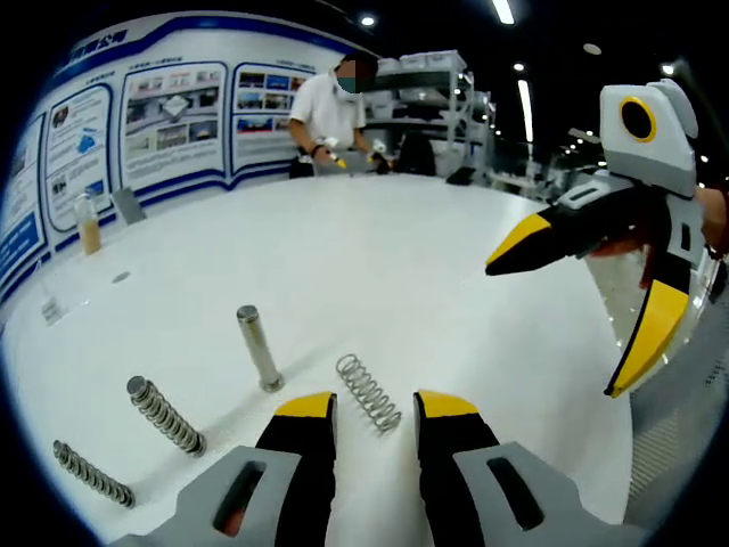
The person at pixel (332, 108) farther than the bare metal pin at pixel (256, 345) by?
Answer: 1027 millimeters
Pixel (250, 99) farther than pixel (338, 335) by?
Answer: 1349 millimeters
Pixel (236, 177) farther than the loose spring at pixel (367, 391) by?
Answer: 1686 millimeters
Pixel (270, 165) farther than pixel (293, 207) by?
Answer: 1512 millimeters
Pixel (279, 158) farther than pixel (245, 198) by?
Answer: 1415 millimeters
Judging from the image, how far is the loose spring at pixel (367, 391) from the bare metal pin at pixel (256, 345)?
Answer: 67 millimeters
